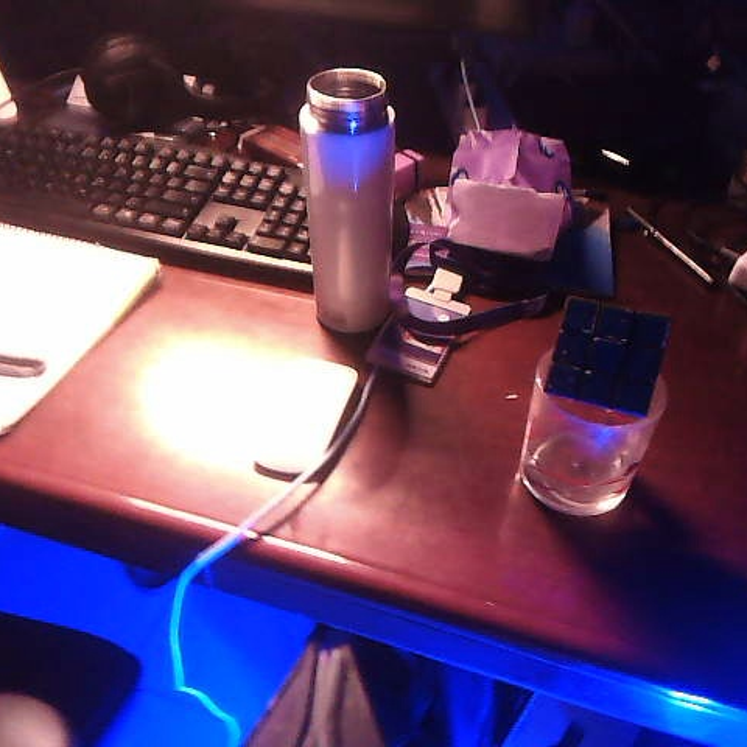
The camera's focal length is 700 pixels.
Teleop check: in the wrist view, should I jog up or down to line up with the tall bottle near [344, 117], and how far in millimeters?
up: 1

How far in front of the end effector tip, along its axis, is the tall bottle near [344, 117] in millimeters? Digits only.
432

